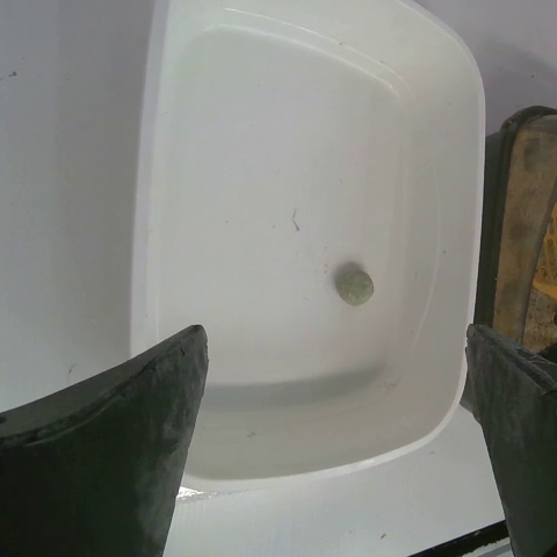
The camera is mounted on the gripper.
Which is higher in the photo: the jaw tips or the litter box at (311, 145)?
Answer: the litter box at (311, 145)
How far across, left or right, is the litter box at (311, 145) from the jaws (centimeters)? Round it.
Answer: 2 cm left
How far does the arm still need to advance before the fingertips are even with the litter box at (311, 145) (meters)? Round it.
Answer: 0.26 m
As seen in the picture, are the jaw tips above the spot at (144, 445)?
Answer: yes
